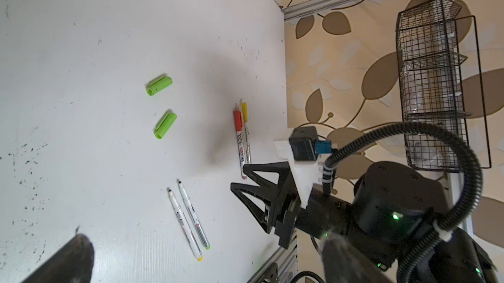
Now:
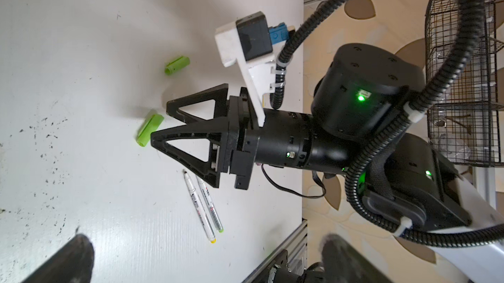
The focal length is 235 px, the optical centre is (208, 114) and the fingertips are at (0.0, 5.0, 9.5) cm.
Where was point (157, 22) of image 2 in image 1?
[139, 45]
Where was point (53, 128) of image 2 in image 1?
[33, 154]
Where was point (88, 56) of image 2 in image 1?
[70, 81]
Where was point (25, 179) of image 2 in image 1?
[3, 207]
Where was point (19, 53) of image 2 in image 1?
out of view
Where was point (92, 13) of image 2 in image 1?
[74, 39]
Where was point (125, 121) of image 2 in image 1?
[107, 144]
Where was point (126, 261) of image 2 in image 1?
out of view
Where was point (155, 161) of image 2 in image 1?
[138, 182]
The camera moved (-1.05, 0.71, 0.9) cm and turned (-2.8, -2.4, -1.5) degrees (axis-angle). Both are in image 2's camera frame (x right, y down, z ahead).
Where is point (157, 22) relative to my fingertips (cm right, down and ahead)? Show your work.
In image 1: (139, 45)
Lens distortion: small, but non-square pixels can throw off triangulation
Estimated depth ~ 29.0 cm
Right of the camera ~ -6.3 cm
Down from the camera ~ -10.6 cm
Offset = (right, down, depth) - fingertips = (-6.3, -10.6, 29.0) - (0.0, 5.0, 9.5) = (-6.3, -15.6, 19.5) cm
Between the fingers? no
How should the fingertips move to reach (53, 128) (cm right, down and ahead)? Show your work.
In image 1: (33, 154)
Lens distortion: small
Corrected for the turn = (33, 154) rotated by (2.8, 2.4, 1.5) degrees = (48, 137)
Shift in y = 137 - 128 = 9 px, too small to triangulate
Estimated depth ~ 20.1 cm
Right of the camera = (x - centre x) * depth / focal length = (53 - 208) * 20.1 / 235 = -13.3 cm
Down from the camera = (y - centre y) * depth / focal length = (128 - 114) * 20.1 / 235 = 1.2 cm
Offset = (right, down, depth) - fingertips = (-13.3, 1.2, 20.1) - (0.0, 5.0, 9.5) = (-13.3, -3.8, 10.6) cm
Between the fingers? no
